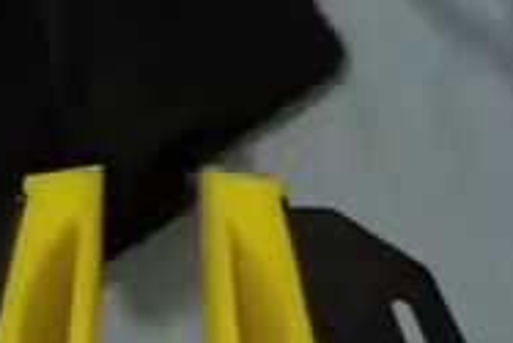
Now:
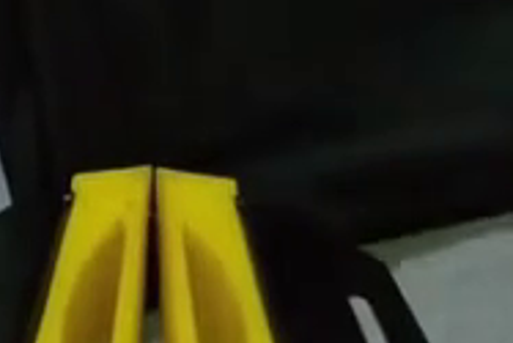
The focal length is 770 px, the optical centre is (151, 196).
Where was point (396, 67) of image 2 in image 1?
out of view
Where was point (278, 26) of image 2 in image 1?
out of view
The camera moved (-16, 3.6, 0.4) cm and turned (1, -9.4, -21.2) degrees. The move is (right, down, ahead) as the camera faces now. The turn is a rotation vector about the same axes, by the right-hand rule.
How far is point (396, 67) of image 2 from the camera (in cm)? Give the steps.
Match in image 1: out of view, so can't triangulate
Depth ~ 25.2 cm
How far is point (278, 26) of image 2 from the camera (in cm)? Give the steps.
Match in image 1: out of view, so can't triangulate
Depth ~ 23.9 cm
